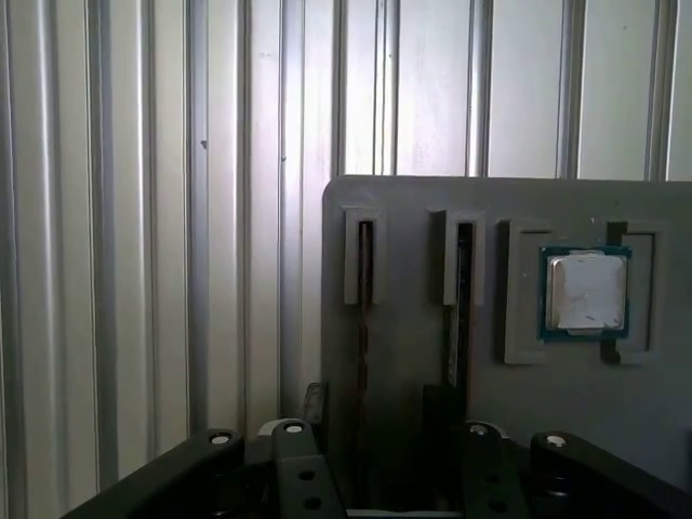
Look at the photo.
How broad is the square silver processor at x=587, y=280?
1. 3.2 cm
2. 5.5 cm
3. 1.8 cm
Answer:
1
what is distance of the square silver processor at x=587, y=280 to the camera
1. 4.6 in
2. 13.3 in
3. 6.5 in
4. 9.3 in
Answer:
3
